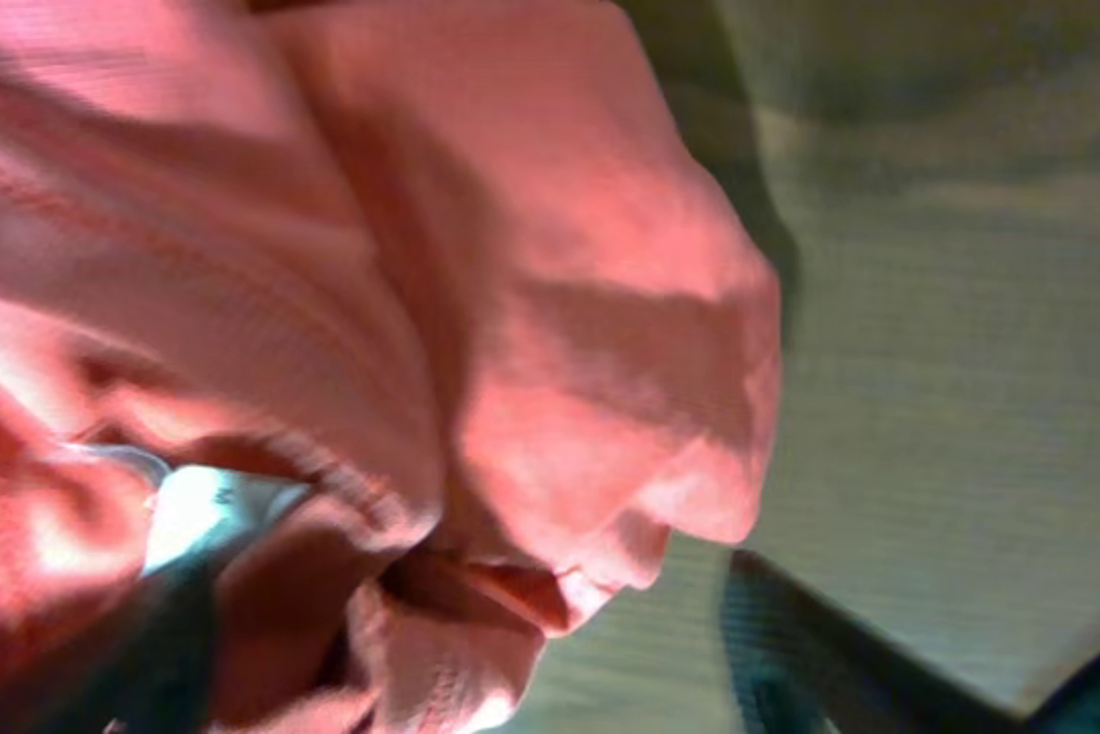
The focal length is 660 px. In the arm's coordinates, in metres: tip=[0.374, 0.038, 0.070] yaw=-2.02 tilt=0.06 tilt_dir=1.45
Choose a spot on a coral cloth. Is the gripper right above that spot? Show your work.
Coral cloth: pixel (280, 186)
Where the gripper would land: (481, 363)
Error right in the image ≈ -0.034 m
Error up in the image ≈ 0.051 m
Image right, in the arm's axes = (cos(yaw), sin(yaw)) = (cos(-2.02), sin(-2.02)) = (-0.434, -0.901)
Image up, in the arm's axes = (-sin(yaw), cos(yaw)) = (0.901, -0.434)
Move = error right · image right + error up · image up = -0.034 · (-0.434, -0.901) + 0.051 · (0.901, -0.434) = (0.061, 0.009) m
New position = tip + move = (0.374, 0.038) + (0.061, 0.009) = (0.435, 0.047) m
Distance to move = √(0.061² + 0.009²) = 0.062 m
Lined up (within 0.02 m)? 0.062 ≥ 0.02, so no
